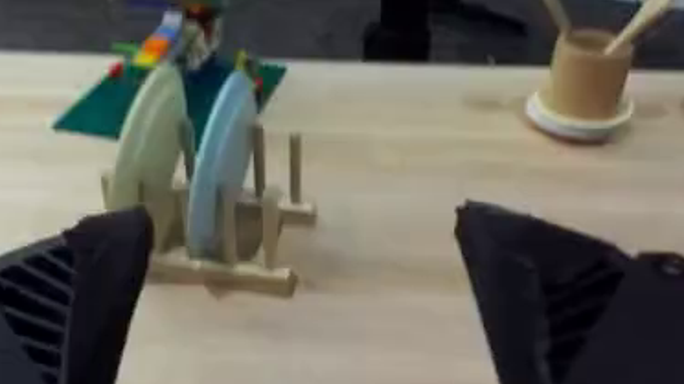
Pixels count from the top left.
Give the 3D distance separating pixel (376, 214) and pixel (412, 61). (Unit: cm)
Estimated: 111.7 centimetres.
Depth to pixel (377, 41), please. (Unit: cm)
Estimated at 152.7 centimetres.
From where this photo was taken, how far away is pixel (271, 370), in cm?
37.5 centimetres or so.
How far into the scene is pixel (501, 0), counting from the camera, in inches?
Maybe 117.5 inches.
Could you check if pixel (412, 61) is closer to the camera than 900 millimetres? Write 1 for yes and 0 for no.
0
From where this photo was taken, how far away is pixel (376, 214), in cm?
I'd say 48.5 centimetres.
